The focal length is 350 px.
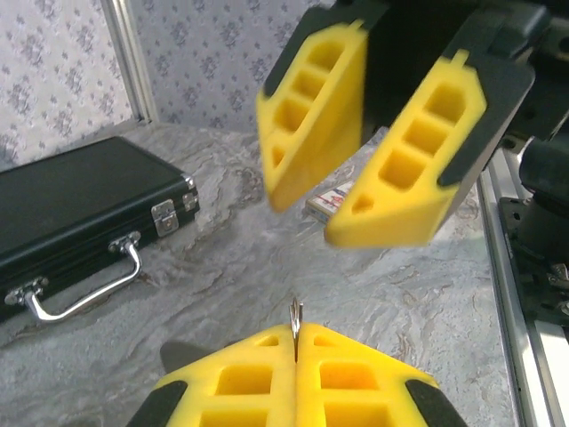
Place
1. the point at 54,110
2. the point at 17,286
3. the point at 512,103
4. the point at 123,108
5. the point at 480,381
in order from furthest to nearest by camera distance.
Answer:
the point at 123,108, the point at 54,110, the point at 17,286, the point at 480,381, the point at 512,103

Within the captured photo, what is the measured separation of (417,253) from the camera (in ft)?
1.269

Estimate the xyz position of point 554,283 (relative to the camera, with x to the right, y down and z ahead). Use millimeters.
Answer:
(256, 67, 333)

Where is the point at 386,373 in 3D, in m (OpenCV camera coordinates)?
(0.018, 0.030, 0.066)

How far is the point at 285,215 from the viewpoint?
45.3 centimetres

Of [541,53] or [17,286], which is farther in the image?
[17,286]

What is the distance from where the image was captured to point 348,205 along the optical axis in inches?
4.04

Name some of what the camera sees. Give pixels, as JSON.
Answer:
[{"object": "keyring", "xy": [295, 318]}]

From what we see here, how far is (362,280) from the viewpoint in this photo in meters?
0.357

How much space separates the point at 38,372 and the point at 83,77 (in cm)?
60.5

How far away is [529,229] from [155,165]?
433 millimetres

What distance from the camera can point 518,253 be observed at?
369 mm

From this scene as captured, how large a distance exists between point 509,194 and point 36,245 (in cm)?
56.6

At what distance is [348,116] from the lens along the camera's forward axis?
5.19 inches

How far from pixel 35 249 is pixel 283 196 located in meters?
0.306

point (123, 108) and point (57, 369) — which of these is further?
point (123, 108)

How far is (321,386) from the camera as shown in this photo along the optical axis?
0.068 m

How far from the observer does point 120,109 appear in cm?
79.0
